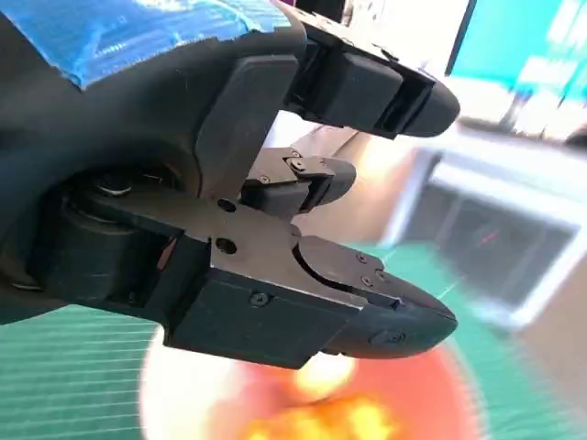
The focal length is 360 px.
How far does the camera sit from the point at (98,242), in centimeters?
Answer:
Around 6.2 cm.
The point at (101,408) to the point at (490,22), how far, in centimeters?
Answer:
104.6 cm or so.
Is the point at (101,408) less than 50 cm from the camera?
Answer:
yes
